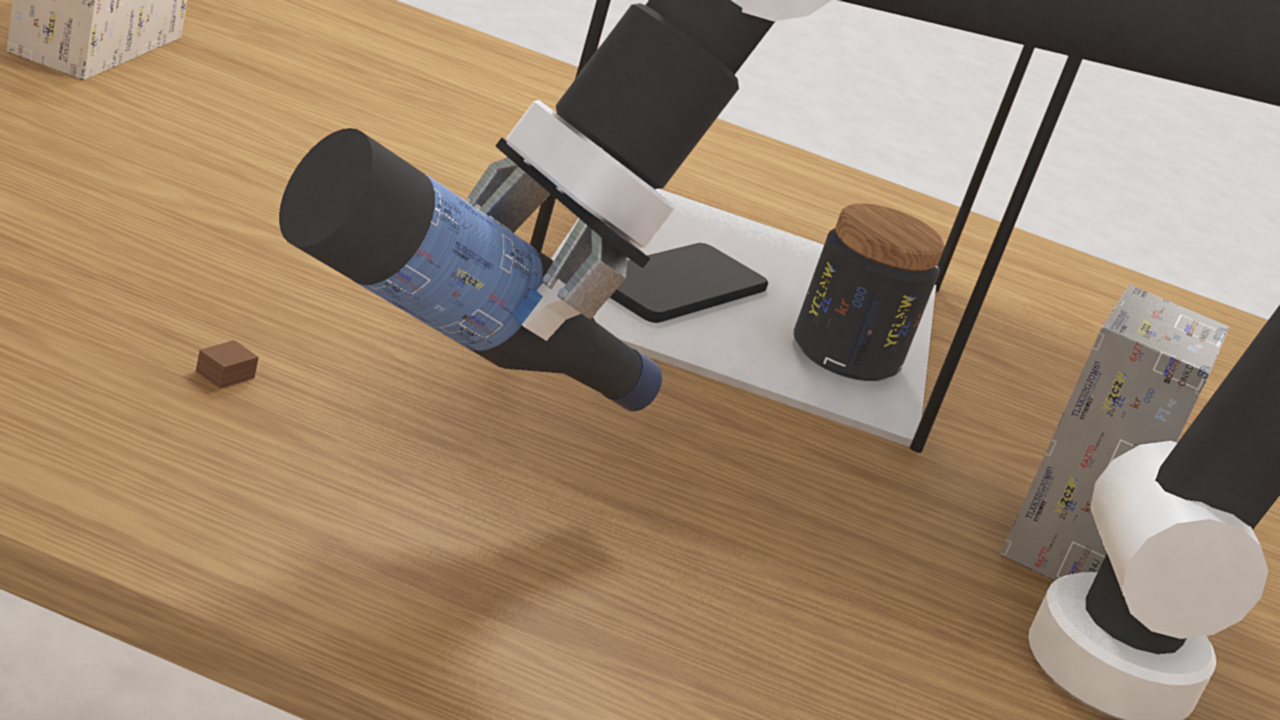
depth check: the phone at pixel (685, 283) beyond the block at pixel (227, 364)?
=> yes
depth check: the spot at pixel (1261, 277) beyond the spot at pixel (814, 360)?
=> yes
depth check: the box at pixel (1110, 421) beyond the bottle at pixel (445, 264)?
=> yes
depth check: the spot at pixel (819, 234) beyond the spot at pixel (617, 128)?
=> yes
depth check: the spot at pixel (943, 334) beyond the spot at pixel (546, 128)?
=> yes
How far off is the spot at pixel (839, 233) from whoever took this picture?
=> approx. 115.9 centimeters
